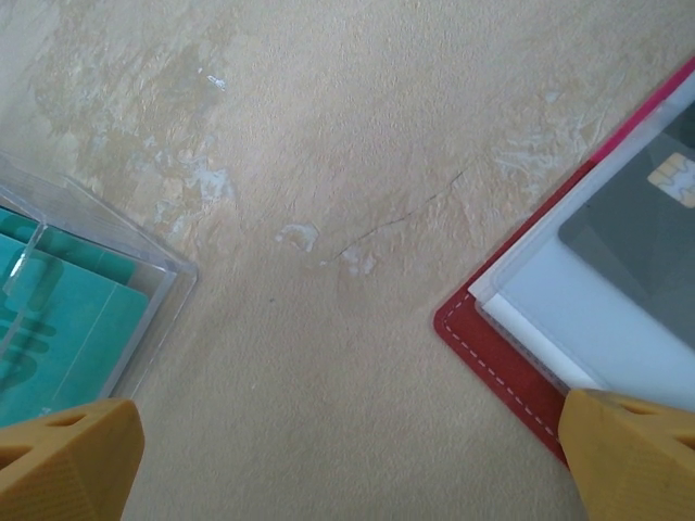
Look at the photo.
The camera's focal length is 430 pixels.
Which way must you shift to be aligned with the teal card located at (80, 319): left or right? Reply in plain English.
The lateral correction needed for the teal card located at (80, 319) is to the left.
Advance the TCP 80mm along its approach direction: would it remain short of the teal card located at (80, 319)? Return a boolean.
False
